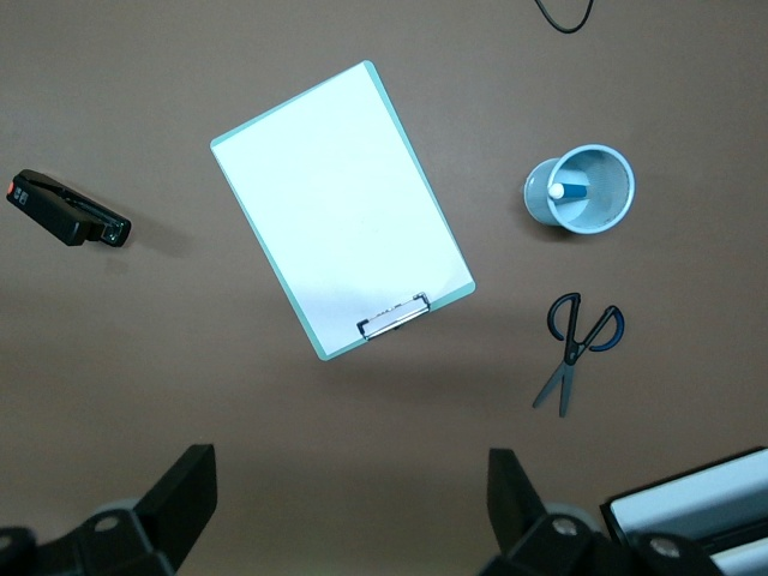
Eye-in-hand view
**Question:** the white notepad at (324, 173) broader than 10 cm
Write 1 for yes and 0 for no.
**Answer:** 1

